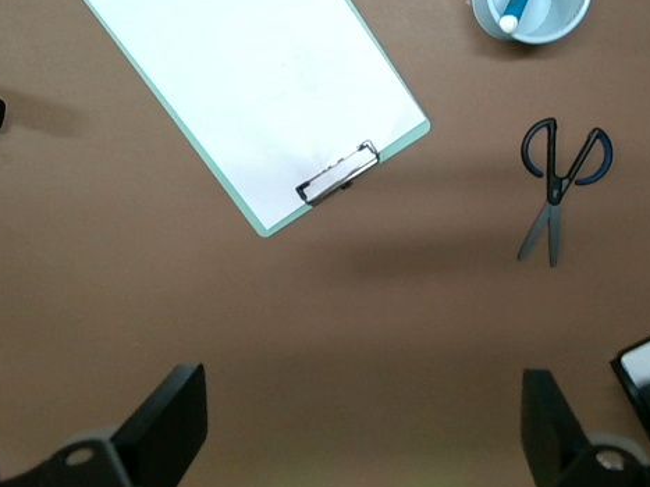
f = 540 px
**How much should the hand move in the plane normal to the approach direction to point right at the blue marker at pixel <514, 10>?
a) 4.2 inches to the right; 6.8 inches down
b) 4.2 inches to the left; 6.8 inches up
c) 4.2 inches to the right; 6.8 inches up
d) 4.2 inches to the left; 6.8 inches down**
c)

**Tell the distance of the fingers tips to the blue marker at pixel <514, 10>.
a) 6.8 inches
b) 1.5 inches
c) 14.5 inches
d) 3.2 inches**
c)

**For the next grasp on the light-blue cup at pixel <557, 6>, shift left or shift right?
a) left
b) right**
b)

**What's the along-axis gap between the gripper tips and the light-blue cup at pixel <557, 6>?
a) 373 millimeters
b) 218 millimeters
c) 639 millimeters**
a)

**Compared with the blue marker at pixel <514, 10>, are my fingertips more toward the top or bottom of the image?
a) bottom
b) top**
a)

